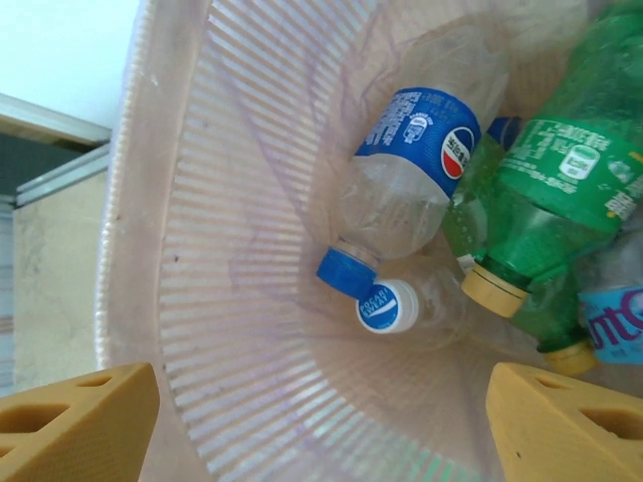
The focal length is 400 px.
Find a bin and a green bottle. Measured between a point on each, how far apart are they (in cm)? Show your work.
Bin: pixel (253, 97), depth: about 16.6 cm
Green bottle: pixel (568, 183), depth: about 17.2 cm
Gap across the image: about 14.1 cm
Depth gap = 17.2 - 16.6 = 0.6 cm
Distance = sqrt(gap across the image^2 + depth gap^2) = sqrt(14.1^2 + 0.6^2) = 14.1 cm
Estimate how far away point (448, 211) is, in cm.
24.8
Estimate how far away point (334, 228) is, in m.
0.231
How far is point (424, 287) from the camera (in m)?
0.238
